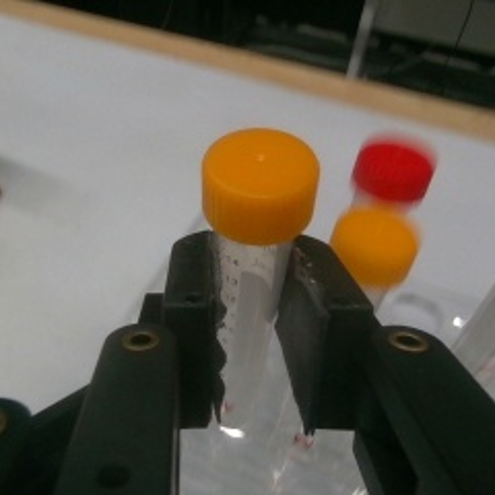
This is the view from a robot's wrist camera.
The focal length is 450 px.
[request] So how far away from us is the orange cap at pixel (260, 168) in this picture? A rough figure will do.
[reply] 6 centimetres
[request] is the orange cap at pixel (260, 168) over 2.6 centimetres wide
Yes or no?
[reply] No
